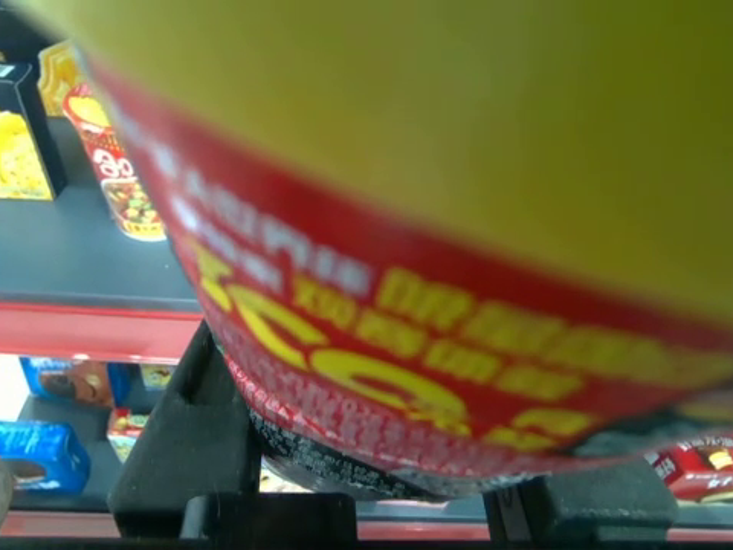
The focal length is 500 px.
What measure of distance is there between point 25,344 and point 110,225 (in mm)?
109

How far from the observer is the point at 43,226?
0.372m

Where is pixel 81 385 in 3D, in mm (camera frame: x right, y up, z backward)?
(-372, -144, -627)

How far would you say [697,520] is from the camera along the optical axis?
71.6 centimetres

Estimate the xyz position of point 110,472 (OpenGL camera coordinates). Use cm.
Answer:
(-32.2, -25.0, -60.7)

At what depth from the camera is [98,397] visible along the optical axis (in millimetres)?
641

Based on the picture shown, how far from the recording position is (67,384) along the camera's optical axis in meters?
0.625

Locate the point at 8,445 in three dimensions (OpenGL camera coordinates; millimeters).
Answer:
(-401, -191, -528)

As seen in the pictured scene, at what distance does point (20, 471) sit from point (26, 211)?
345mm

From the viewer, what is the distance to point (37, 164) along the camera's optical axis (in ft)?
1.209

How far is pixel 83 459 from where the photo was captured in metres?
0.589

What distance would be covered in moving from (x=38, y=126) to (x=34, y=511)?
46.9cm

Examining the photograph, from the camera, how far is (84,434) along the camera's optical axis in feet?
2.048

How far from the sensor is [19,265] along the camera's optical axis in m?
0.343

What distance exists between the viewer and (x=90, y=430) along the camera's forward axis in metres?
0.630
